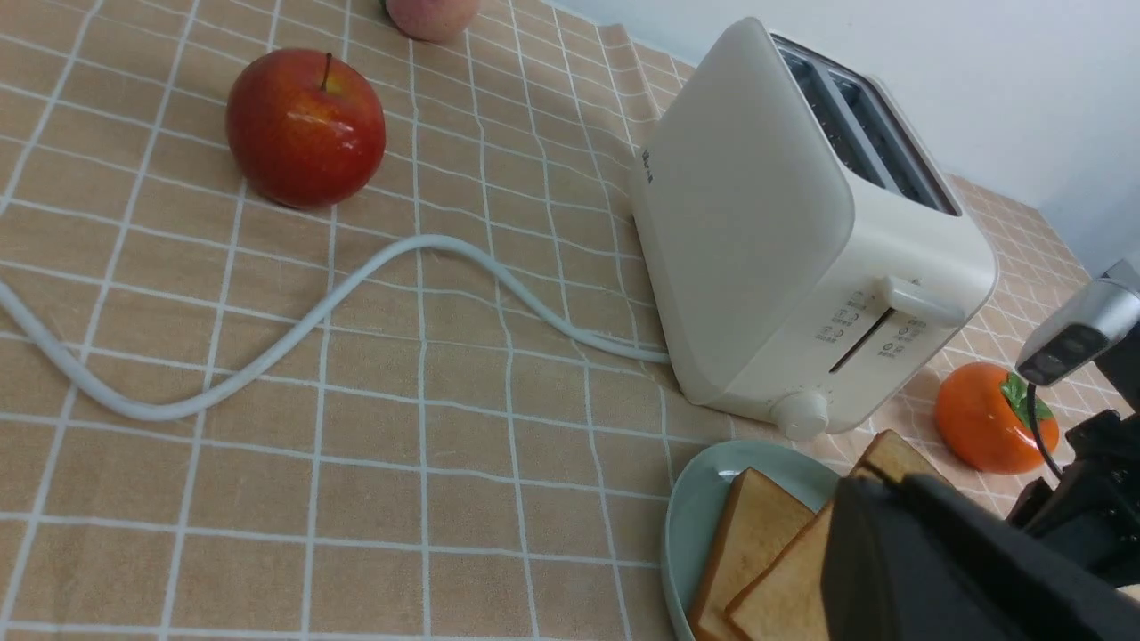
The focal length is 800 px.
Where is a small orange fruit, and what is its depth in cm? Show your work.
Pixel: (988, 418)
Endpoints: (971, 362), (996, 473)
Size in the image = sqrt((996 - 971)^2 + (473 - 362)^2) = 114 px
True size: about 8.0 cm
Distance = focal length * true size / size in the image = 800 * 8.0 / 114 = 56.1 cm
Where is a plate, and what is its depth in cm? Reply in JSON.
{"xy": [704, 499], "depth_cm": 44.1}
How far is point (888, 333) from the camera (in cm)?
43.1
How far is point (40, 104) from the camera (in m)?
0.39
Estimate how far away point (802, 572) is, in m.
0.40
